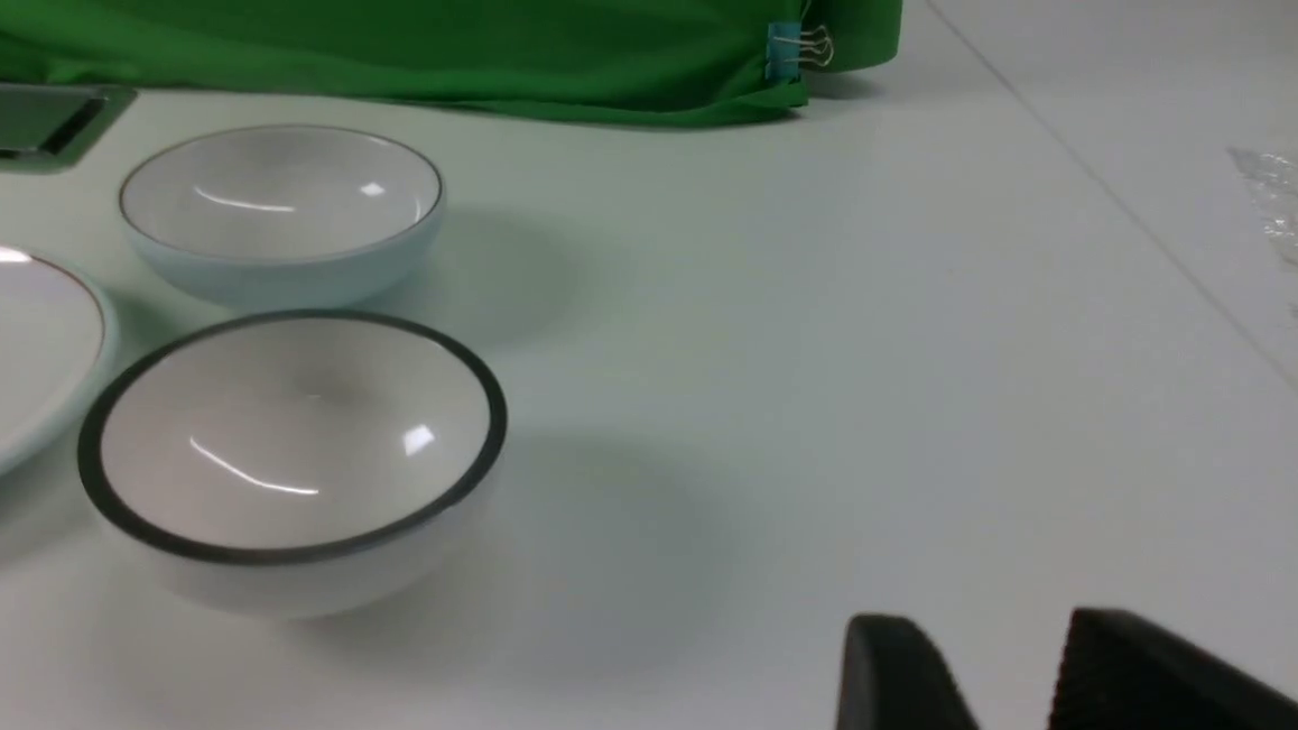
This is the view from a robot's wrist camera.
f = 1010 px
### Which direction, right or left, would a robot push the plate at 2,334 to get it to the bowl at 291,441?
right

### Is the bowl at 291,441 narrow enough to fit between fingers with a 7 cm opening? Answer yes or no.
no

